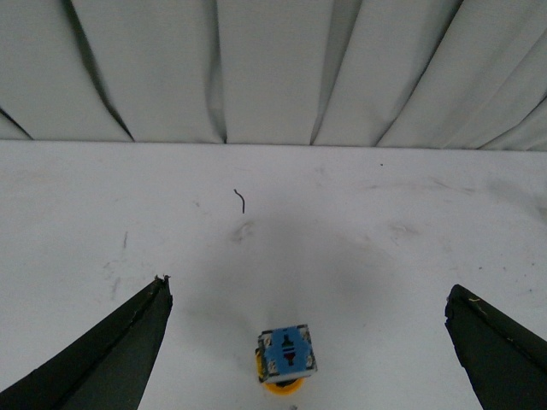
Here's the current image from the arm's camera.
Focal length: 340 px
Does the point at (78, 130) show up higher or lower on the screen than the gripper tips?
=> higher
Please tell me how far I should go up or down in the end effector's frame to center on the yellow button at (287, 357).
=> down by 0.125 m
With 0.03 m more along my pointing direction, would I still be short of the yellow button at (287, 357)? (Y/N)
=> Y
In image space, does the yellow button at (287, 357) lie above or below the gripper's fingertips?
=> below
